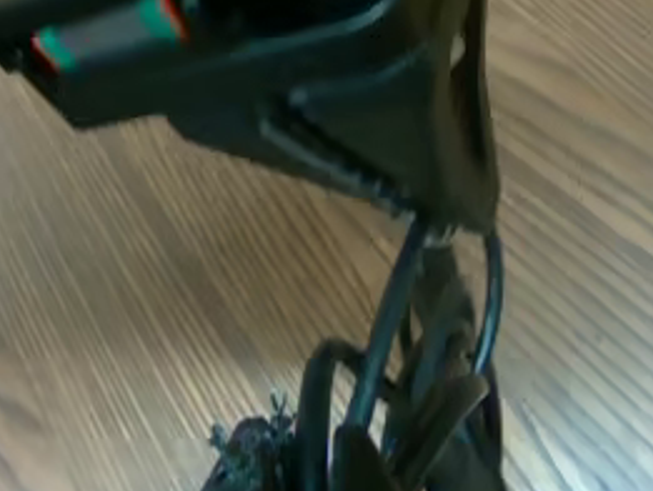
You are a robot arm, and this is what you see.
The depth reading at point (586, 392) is 0.316 metres.
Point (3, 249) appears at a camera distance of 0.390 metres.
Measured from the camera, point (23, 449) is 0.349 metres away.
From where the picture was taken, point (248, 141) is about 0.139 metres away.
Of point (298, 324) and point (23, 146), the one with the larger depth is point (23, 146).
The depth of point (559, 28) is 0.383 metres.
